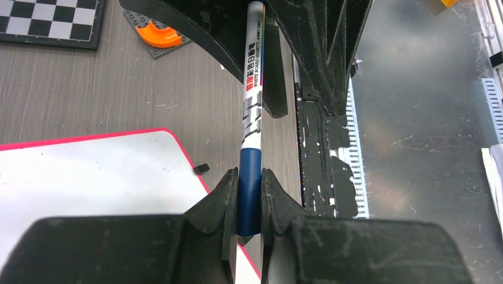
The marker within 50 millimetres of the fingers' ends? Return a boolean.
true
